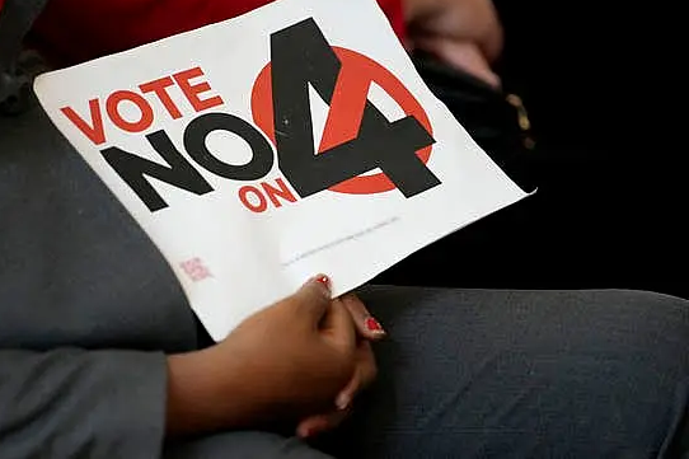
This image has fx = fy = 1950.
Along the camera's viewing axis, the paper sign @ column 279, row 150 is 1.34 meters out.
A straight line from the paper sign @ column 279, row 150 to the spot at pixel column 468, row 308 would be 0.18 meters long.
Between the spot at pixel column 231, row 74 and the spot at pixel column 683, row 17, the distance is 0.60 meters.
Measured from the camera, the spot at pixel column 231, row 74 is 1.37 meters away.
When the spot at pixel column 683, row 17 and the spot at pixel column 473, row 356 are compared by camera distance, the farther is the spot at pixel column 683, row 17.
